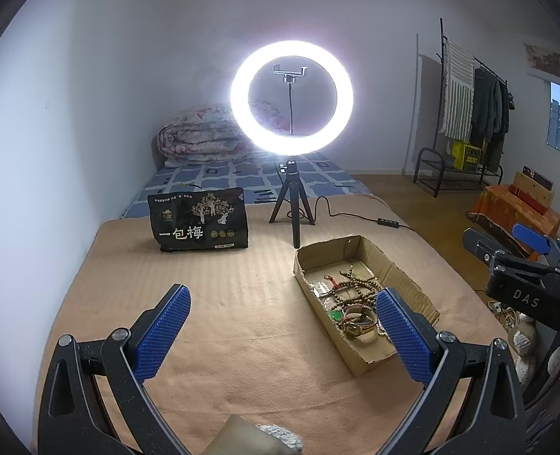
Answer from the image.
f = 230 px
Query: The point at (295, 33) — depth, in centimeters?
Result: 122.8 centimeters
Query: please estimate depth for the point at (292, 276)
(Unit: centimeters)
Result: 46.8 centimeters
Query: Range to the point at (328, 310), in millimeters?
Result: 374 millimeters
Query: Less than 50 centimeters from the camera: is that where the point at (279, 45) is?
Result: yes
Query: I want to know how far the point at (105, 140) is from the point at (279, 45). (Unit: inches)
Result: 26.6 inches
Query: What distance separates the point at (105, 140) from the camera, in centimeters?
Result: 58.7 centimeters
